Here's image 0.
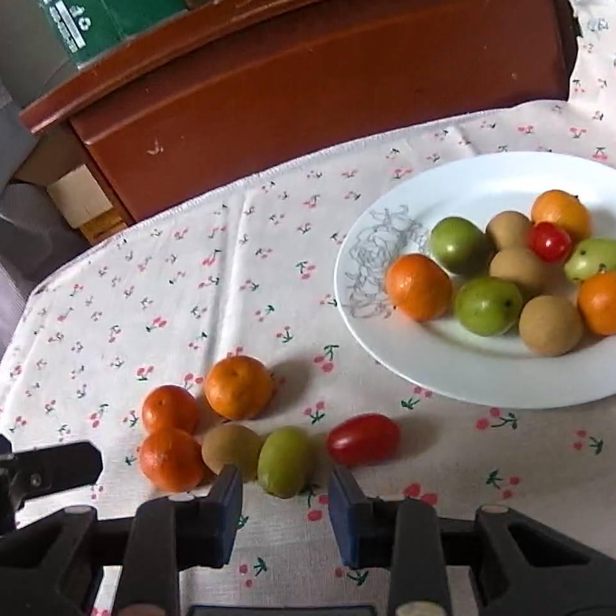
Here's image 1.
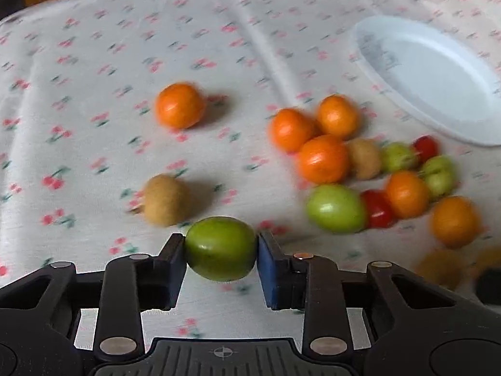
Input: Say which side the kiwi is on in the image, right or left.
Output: left
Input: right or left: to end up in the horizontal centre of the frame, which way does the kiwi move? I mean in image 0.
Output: left
